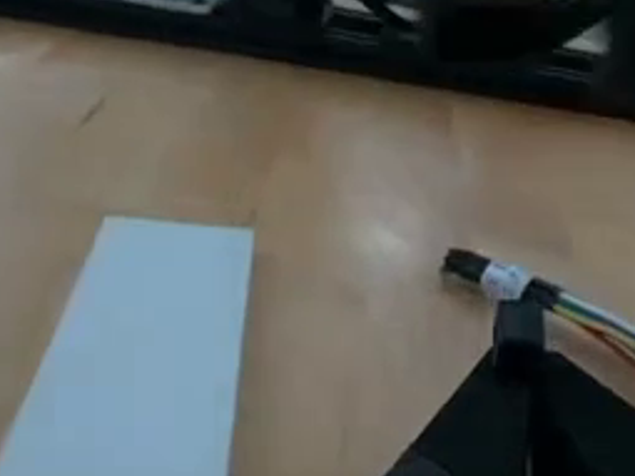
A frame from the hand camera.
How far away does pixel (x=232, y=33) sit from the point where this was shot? 47.3 centimetres
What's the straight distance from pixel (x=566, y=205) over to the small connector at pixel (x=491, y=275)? 9.7 centimetres
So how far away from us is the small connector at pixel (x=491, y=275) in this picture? 28.7 centimetres
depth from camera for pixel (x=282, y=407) 23.2 centimetres
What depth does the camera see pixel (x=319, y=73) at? 47.0 centimetres
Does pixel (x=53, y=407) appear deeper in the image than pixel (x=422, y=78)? No
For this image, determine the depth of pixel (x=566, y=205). 36.4 centimetres
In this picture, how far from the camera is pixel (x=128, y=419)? 21.7 centimetres
